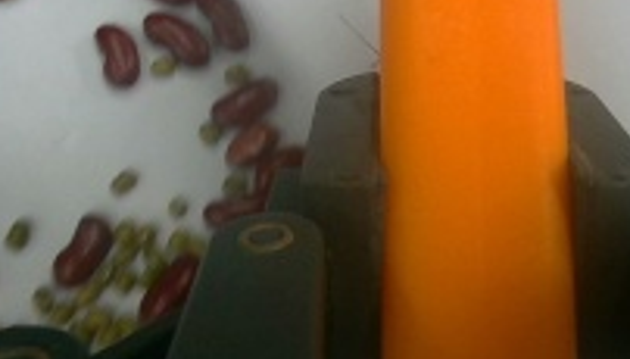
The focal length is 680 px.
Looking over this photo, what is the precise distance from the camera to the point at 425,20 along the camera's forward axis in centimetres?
6.9

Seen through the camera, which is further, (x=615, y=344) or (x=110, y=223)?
(x=110, y=223)

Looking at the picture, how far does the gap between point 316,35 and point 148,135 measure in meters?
0.047

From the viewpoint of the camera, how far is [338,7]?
17.1 centimetres

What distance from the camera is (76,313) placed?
149 millimetres

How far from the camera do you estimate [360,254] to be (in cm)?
7.3

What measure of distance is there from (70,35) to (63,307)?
5.9 cm

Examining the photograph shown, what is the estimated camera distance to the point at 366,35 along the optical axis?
0.171 metres

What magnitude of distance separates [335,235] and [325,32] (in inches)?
4.13

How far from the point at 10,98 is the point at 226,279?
10.7 cm

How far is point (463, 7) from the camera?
0.222 feet

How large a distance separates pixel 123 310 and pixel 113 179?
0.093 feet

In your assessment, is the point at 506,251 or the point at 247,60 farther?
the point at 247,60

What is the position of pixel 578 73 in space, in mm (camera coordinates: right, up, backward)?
(74, 30, -182)

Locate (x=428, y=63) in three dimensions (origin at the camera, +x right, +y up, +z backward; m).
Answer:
(0.012, 0.012, -0.068)

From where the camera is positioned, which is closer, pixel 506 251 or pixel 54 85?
pixel 506 251

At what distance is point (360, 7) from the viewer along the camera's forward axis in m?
0.172

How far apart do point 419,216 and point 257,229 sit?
0.018 m

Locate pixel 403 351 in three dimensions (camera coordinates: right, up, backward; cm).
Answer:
(1.0, -1.8, -7.2)

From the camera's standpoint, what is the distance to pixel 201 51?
0.526 feet

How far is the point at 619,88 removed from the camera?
18.3cm
